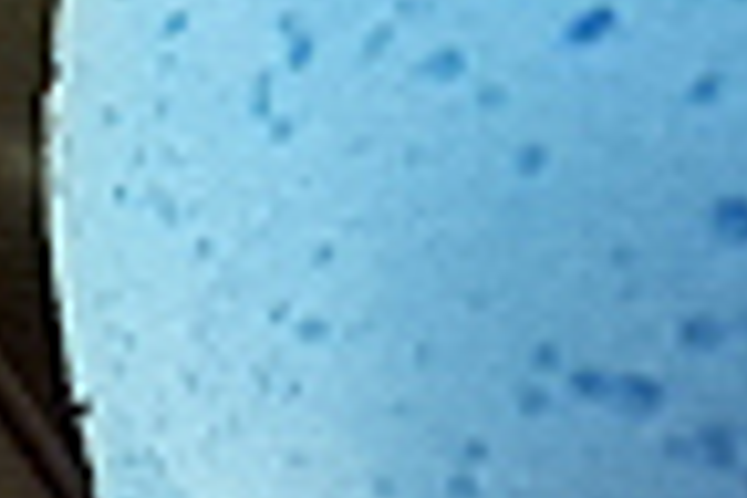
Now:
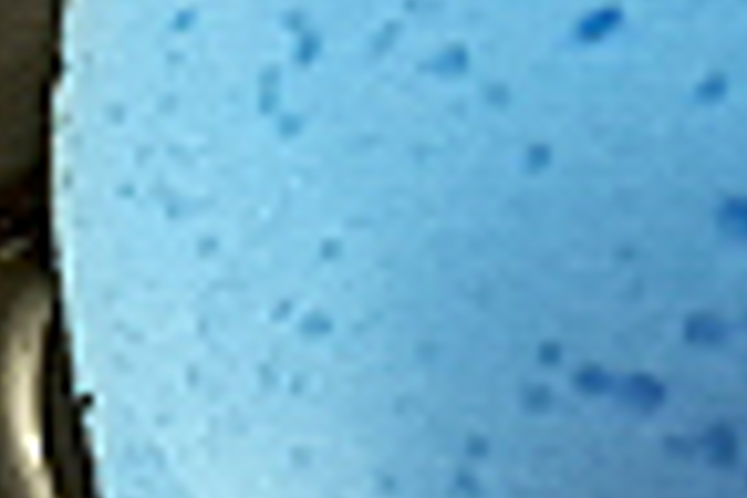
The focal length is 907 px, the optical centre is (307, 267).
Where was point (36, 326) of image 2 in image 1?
out of view
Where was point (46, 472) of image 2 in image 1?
out of view
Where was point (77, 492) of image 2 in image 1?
out of view
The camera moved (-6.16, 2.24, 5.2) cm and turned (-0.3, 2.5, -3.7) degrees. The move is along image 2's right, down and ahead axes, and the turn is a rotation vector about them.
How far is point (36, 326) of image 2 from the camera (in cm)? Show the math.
Same point in image 1: out of view, so can't triangulate
Depth by eye ≈ 22.4 cm
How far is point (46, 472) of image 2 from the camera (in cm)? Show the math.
Same point in image 1: out of view, so can't triangulate
Depth by eye ≈ 21.2 cm
